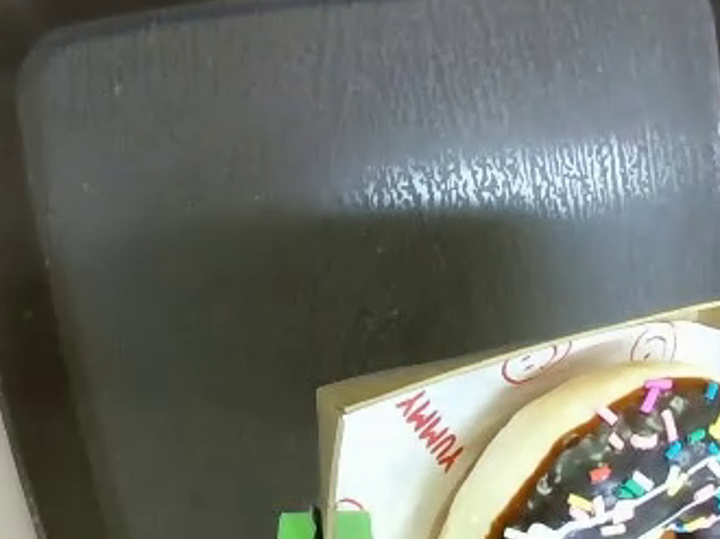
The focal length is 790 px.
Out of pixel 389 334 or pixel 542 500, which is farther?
pixel 389 334

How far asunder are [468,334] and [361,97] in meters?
0.09

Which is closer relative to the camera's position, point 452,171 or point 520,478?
point 520,478

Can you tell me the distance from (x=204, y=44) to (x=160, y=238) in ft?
0.22

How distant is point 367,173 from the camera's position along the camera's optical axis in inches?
10.41

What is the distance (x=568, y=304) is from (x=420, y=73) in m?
0.10

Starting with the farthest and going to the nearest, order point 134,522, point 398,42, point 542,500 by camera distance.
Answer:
point 134,522, point 398,42, point 542,500

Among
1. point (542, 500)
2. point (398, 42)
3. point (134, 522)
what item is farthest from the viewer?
point (134, 522)

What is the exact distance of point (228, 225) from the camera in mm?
263

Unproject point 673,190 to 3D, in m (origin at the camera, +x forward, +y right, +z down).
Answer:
(0.276, 0.115, -0.030)

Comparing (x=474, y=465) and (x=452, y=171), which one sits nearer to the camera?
(x=474, y=465)

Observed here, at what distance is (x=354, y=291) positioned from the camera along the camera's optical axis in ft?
0.89

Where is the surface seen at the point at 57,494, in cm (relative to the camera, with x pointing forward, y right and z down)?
(26.1, -10.8, 8.0)

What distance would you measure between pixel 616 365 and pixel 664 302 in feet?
0.45

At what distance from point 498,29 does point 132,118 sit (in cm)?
12.7

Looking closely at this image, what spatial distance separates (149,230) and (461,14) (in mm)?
128

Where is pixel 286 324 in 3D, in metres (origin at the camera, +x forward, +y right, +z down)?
(0.272, -0.025, 0.019)

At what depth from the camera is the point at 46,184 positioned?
0.25 meters

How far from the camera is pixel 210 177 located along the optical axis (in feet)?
0.85

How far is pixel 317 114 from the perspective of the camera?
25.9cm

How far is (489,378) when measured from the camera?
151 mm

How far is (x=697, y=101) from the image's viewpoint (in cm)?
27.1

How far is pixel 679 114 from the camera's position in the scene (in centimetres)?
27.1
